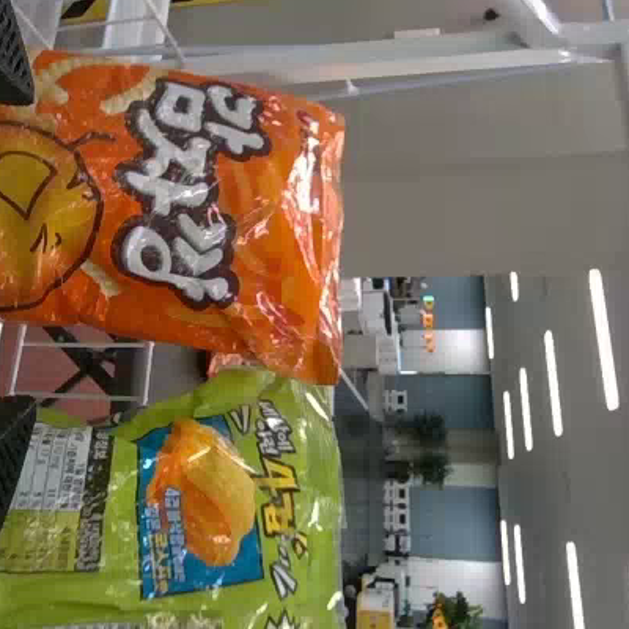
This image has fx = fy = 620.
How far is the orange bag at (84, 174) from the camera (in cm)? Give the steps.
True size ≈ 12.3 cm
Endpoints: (69, 322), (97, 60)
Size in the image = √((97 − 69)² + (322 − 60)²) = 263 px
Depth = focal length × true size / size in the image = 620 × 12.3 / 263 = 29.0 cm
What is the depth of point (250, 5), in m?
1.76
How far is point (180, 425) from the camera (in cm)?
25.7
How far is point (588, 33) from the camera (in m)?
0.32
